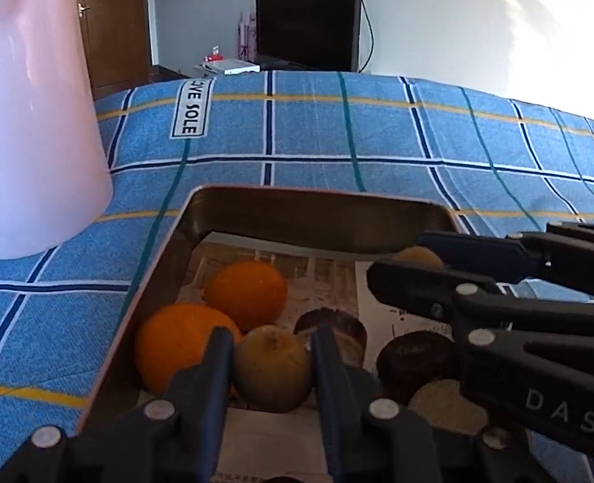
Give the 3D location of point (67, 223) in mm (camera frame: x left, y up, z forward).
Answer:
(165, 13, 235)

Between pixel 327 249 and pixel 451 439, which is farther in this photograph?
pixel 327 249

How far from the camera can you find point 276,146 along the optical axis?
1.117ft

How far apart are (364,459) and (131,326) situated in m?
0.102

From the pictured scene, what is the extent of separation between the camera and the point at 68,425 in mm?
129

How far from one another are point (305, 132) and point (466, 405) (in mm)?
287

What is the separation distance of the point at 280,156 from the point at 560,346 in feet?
0.958

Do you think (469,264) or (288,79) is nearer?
(469,264)

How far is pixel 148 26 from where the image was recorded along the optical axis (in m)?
3.483

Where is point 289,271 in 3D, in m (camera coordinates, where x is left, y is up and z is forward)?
(0.004, -0.018, 0.221)

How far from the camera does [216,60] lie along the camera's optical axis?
2.136m

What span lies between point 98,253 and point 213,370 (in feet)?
0.580

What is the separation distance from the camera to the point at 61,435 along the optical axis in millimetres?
60

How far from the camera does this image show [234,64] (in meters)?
2.019

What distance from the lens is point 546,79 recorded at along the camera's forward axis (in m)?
0.990

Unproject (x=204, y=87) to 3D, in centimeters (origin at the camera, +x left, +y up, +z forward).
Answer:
(9.4, 16.0, 36.0)

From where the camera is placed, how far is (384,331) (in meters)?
0.189

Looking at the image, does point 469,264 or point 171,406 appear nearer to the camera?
point 171,406

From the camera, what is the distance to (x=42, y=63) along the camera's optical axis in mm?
178

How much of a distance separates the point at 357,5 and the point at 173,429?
5.368ft

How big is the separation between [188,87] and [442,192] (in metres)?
0.272

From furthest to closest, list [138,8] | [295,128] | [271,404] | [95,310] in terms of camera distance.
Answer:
1. [138,8]
2. [295,128]
3. [95,310]
4. [271,404]

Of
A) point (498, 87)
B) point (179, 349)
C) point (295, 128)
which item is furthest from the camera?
point (498, 87)
